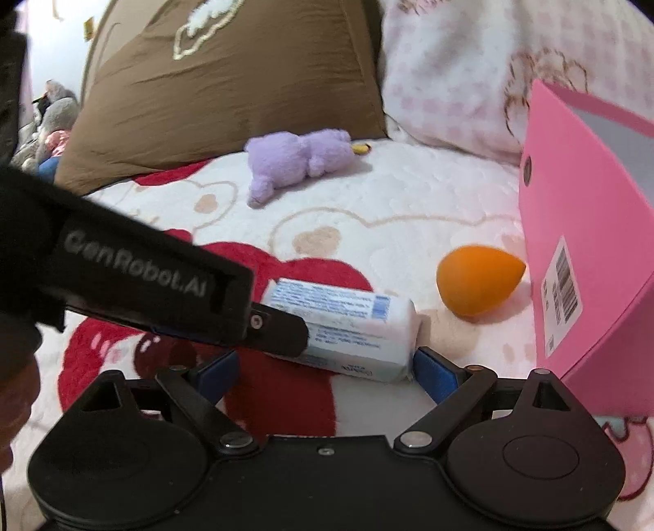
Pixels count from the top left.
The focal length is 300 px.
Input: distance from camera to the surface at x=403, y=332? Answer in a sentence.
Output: The camera is separated from the surface at x=403, y=332 by 11.9 cm.
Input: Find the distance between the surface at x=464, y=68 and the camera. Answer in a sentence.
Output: From the lens, the surface at x=464, y=68 is about 22.3 cm away.
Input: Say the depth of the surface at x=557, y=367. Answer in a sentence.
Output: The picture puts the surface at x=557, y=367 at a depth of 9.4 cm.
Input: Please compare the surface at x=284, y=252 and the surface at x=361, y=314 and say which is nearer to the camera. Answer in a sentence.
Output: Checking the surface at x=284, y=252 against the surface at x=361, y=314, the one with less depth is the surface at x=361, y=314.
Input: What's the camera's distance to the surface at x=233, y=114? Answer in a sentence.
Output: The surface at x=233, y=114 is at a depth of 31.1 cm.
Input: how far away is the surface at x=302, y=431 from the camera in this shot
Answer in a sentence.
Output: Measured from the camera, the surface at x=302, y=431 is 13.0 cm away.
